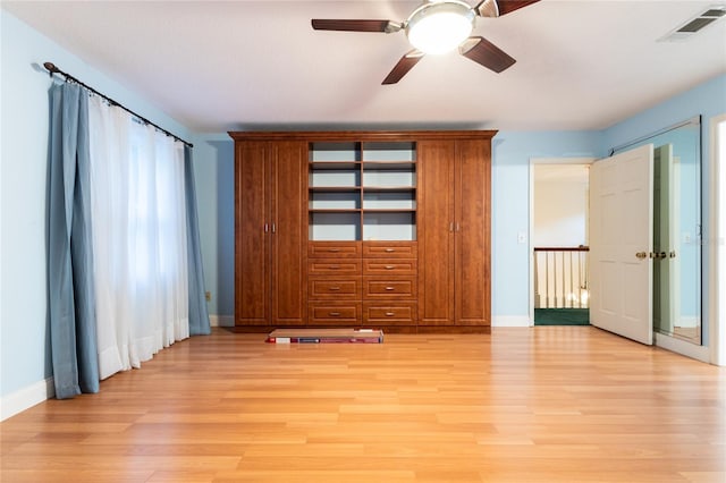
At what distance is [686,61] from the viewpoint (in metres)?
2.92

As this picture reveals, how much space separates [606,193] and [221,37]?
439cm

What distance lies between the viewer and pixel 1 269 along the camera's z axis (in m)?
2.22

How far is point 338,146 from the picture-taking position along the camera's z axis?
15.7ft

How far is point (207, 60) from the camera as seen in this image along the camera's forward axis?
9.45 feet

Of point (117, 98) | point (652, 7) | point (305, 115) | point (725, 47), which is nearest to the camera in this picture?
point (652, 7)

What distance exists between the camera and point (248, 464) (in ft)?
5.70

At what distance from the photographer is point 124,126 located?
10.4ft

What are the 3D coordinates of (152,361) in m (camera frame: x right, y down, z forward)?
(-1.88, 1.07, 3.37)

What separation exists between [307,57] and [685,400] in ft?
11.6

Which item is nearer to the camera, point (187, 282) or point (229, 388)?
point (229, 388)

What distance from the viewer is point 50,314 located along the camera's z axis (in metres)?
2.52

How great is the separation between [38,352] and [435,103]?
148 inches

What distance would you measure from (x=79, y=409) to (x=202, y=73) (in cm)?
258

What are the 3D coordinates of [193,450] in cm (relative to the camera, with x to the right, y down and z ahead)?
(-84, 103, 185)

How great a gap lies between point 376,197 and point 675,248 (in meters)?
3.17

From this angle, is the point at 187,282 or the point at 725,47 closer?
the point at 725,47

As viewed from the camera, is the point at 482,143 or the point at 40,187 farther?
the point at 482,143

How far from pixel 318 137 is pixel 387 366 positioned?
2662 millimetres

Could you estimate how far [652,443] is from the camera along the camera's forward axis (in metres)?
1.92

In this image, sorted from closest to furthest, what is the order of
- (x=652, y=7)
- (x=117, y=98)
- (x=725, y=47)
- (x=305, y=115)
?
(x=652, y=7), (x=725, y=47), (x=117, y=98), (x=305, y=115)

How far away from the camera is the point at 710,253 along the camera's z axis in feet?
10.7

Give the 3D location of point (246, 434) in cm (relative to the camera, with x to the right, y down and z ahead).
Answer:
(-62, 104, 201)
